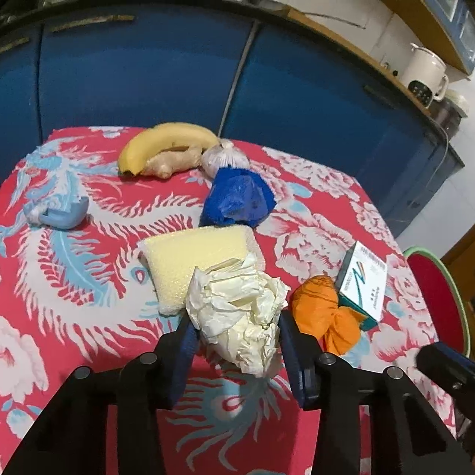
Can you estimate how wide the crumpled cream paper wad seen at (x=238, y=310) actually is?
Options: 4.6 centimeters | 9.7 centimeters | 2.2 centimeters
4.6 centimeters
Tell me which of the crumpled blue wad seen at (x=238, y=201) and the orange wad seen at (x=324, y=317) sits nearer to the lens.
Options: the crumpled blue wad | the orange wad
the orange wad
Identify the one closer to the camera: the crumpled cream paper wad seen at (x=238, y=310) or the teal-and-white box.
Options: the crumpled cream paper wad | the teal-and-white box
the crumpled cream paper wad
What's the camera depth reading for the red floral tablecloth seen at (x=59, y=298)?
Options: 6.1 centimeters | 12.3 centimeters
12.3 centimeters
